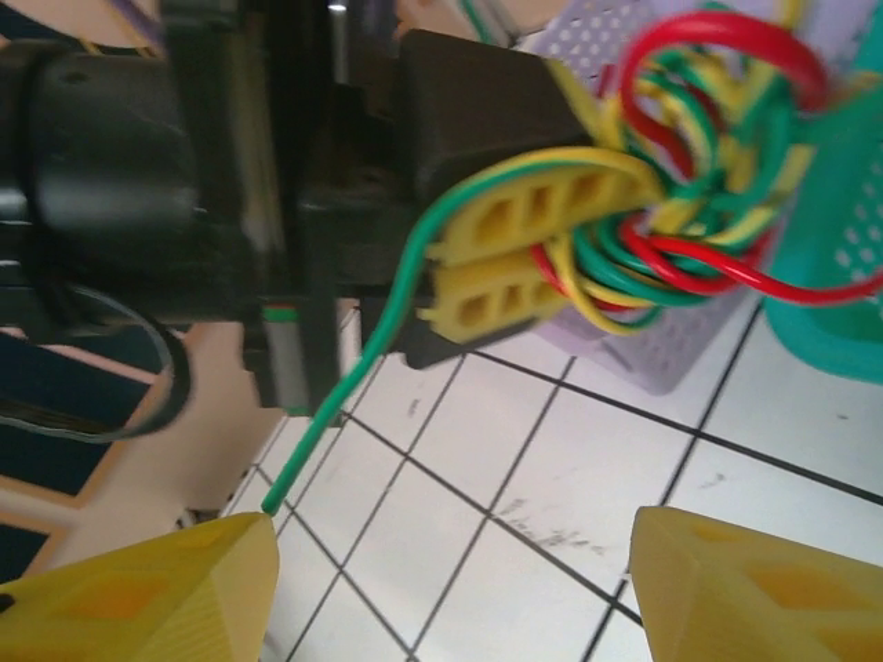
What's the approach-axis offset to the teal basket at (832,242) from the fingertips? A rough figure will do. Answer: Close to 0.13 m.
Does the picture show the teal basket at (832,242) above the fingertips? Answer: Yes.
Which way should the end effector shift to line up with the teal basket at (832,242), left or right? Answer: I'd say right.
